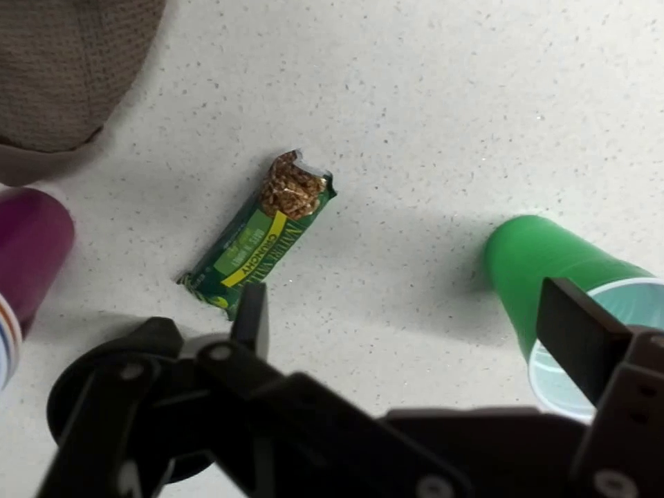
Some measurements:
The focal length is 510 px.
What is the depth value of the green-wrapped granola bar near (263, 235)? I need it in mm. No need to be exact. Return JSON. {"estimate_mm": 326}
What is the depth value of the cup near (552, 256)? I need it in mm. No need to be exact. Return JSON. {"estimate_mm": 309}
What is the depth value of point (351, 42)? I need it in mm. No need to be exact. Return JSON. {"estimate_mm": 303}
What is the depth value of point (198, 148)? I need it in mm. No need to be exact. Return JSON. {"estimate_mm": 325}
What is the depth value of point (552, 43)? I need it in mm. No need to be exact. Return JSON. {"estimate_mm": 314}
